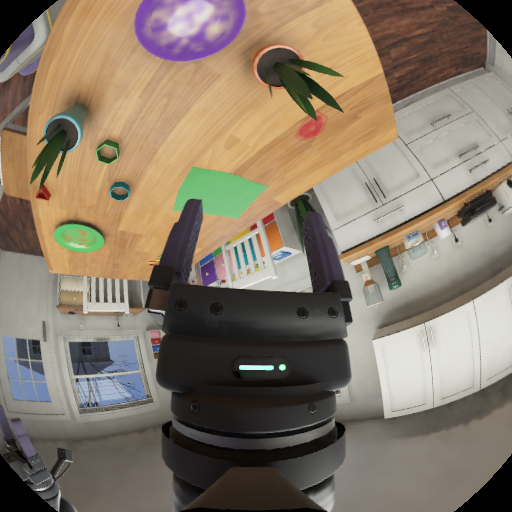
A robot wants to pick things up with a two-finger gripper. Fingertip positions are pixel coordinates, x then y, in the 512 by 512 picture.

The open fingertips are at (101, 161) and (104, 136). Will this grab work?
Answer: Yes

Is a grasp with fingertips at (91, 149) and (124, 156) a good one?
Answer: Yes

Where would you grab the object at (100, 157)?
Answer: [[93, 146], [123, 155]]

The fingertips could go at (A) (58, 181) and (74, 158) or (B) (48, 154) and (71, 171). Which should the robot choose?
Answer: B

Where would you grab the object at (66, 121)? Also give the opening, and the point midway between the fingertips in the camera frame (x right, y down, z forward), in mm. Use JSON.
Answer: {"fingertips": [[33, 140], [66, 172]], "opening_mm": 84, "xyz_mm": [-301, -144, 141]}

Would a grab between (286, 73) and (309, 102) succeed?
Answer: Yes

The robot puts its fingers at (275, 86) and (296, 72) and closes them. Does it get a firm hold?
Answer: No

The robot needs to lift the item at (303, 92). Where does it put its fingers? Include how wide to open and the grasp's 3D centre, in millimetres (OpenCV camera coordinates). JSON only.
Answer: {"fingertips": [[287, 102], [320, 79]], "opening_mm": 45, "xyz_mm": [49, -169, 145]}

